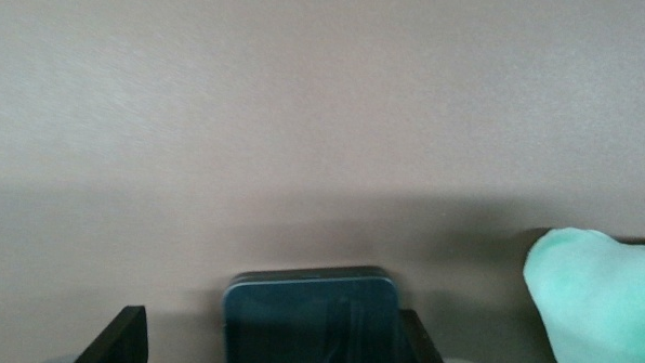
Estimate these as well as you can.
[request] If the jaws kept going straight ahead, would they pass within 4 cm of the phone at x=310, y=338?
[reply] yes
